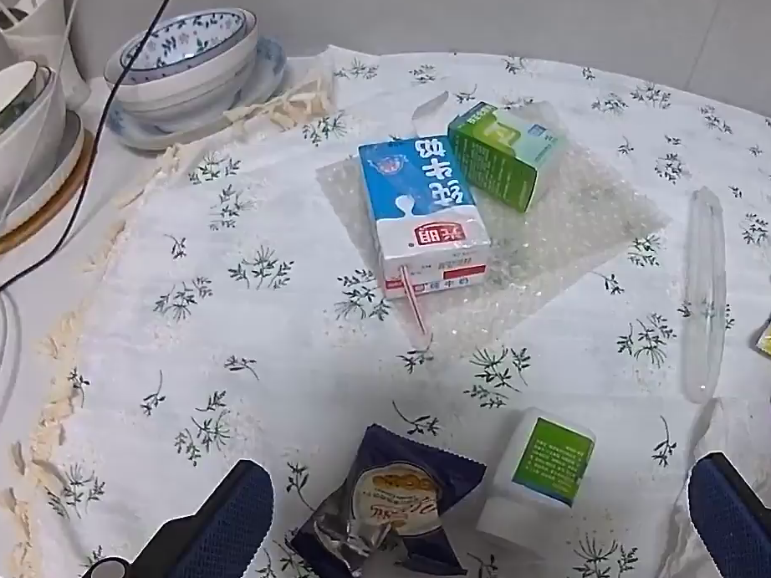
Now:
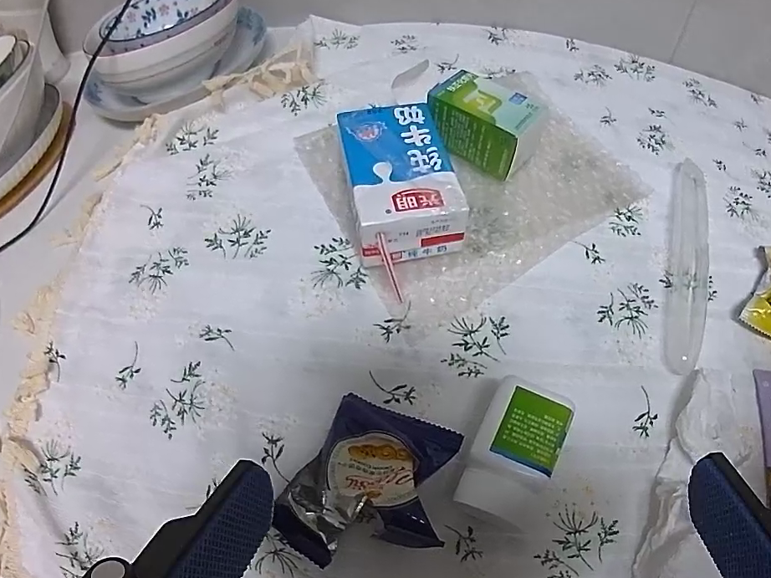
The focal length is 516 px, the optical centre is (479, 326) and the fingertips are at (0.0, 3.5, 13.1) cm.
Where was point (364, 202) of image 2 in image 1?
[387, 235]
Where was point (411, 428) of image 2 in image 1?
[435, 458]
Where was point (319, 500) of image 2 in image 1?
[343, 529]
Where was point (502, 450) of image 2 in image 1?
[524, 480]
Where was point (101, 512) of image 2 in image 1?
[124, 536]
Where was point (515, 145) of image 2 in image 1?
[535, 177]
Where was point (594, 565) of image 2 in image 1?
out of view
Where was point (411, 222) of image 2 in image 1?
[434, 256]
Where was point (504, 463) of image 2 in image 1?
[526, 493]
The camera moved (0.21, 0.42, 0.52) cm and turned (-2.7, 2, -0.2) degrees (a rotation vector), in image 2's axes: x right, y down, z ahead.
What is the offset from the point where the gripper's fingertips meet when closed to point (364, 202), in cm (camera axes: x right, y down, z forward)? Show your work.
Match in image 1: (387, 235)
Lens distortion: small
Corrected for the turn = (387, 235) rotated by (2.7, -2, 0.2) degrees = (368, 209)
Parallax in y = 209 - 202 = 7 px, too small to triangulate
Estimated depth ≈ 28.6 cm
Right of the camera ≈ -6.6 cm
Down from the camera ≈ -7.1 cm
Offset = (right, down, depth) - fingertips = (-6.6, -7.1, 28.6) - (0.0, 3.5, 13.1) = (-6.6, -10.6, 15.5) cm
Between the fingers? no
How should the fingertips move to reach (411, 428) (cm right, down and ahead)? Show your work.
Match in image 1: (435, 458)
Lens distortion: small
Corrected for the turn = (435, 458) rotated by (2.7, -2, 0.2) degrees = (417, 433)
Parallax in x = 417 - 411 = 6 px, too small to triangulate
Estimated depth ≈ 26.1 cm
Right of the camera ≈ -3.5 cm
Down from the camera ≈ 5.3 cm
Offset = (right, down, depth) - fingertips = (-3.5, 5.3, 26.1) - (0.0, 3.5, 13.1) = (-3.5, 1.8, 13.0) cm
Between the fingers? no
